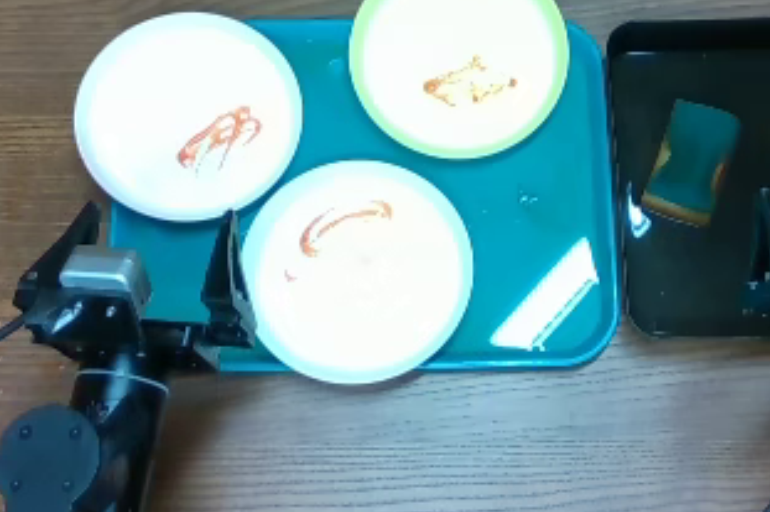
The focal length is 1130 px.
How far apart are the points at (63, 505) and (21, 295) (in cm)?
16.8
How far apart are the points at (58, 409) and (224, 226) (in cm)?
17.2
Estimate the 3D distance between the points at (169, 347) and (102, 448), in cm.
10.0
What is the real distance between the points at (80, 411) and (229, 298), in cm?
12.0
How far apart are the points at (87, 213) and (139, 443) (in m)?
0.17
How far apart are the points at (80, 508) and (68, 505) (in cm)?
1.5
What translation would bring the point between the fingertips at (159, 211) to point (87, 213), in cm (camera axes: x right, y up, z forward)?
-4.8, -0.2, -0.1
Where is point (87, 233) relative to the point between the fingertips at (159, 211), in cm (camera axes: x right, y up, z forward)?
-5.0, -1.5, 0.4
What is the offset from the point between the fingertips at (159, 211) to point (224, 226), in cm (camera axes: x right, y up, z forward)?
4.8, -0.8, -2.4
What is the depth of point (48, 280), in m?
0.72
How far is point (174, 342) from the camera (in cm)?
68.5
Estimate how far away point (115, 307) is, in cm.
70.1
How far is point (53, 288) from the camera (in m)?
0.72
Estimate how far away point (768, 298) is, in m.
0.69
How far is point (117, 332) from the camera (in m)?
0.69
